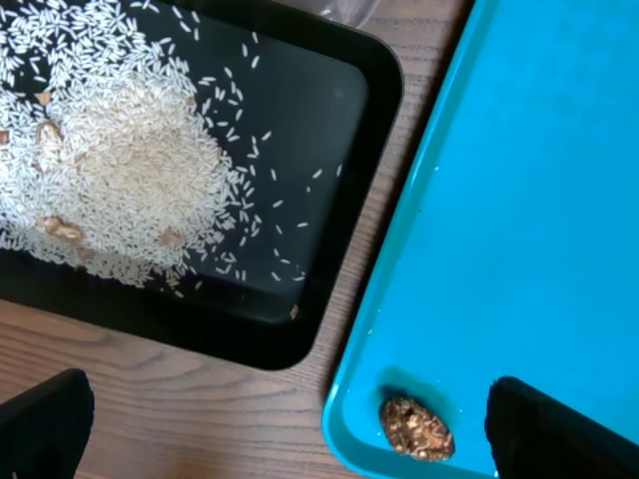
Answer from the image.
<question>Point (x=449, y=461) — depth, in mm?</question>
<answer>The distance from the camera to point (x=449, y=461) is 322 mm.</answer>
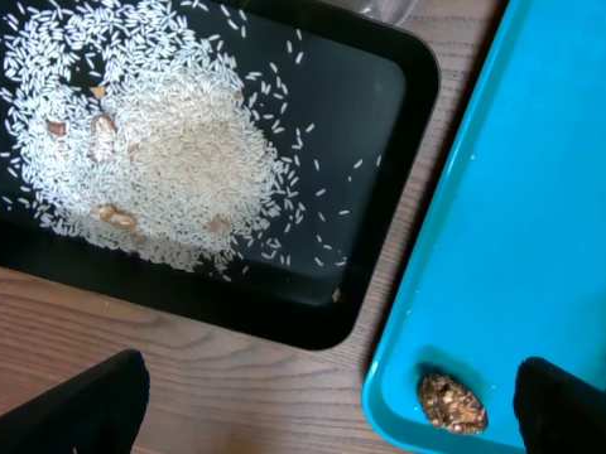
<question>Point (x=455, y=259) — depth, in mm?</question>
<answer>The distance from the camera to point (x=455, y=259) is 266 mm.</answer>
